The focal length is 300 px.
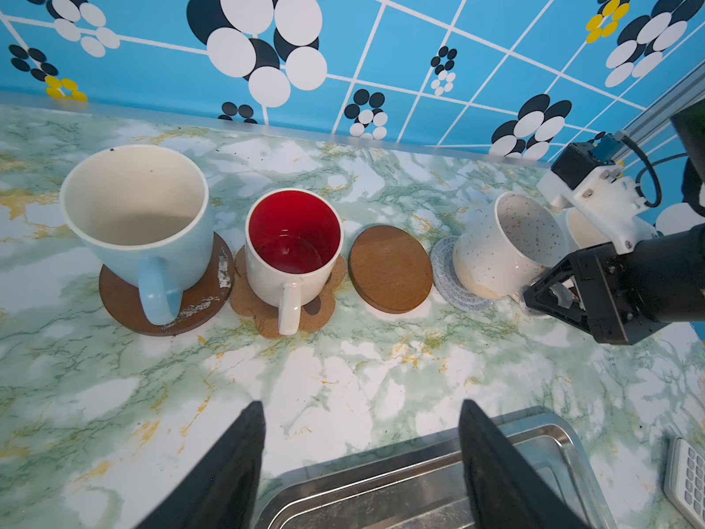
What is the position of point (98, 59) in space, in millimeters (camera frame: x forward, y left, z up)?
(344, 302, 228)

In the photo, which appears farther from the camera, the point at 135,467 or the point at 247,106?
the point at 247,106

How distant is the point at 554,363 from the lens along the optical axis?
38.9cm

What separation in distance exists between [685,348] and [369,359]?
550 mm

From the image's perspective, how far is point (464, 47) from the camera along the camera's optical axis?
0.406 m

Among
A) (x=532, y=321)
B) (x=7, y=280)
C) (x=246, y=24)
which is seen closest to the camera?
(x=7, y=280)

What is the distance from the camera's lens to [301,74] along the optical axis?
40.1 cm

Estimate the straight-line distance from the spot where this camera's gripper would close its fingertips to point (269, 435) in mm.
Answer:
212

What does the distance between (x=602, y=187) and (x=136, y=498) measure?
0.428m

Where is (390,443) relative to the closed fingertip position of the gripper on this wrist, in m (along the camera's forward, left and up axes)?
(0.196, -0.036, -0.115)

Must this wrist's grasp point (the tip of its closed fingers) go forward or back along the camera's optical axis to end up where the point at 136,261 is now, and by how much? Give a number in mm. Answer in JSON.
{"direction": "forward", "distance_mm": 99}

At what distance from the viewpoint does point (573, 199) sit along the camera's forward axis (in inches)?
9.49

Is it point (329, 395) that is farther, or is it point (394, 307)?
point (394, 307)

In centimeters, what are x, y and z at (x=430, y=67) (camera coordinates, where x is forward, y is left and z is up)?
(42.4, -11.6, 27.4)

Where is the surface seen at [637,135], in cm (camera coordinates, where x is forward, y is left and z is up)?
(60.1, -60.2, 25.5)

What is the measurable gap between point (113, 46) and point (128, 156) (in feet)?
0.756

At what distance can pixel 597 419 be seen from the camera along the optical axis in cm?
37.2

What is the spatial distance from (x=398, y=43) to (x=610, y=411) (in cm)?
52.9

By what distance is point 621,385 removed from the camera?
0.406 meters

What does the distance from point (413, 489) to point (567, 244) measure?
10.72 inches

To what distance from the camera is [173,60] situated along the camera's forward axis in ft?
1.178

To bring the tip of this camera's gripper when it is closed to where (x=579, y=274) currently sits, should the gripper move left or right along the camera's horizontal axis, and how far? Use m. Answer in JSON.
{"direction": "right", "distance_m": 0.169}

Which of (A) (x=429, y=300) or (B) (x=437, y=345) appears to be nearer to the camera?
(B) (x=437, y=345)

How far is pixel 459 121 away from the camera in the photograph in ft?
1.704

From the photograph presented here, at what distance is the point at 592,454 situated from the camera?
350mm

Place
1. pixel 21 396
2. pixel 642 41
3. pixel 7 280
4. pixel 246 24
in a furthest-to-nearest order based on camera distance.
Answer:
1. pixel 642 41
2. pixel 246 24
3. pixel 7 280
4. pixel 21 396

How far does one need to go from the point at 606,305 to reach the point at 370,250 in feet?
0.758
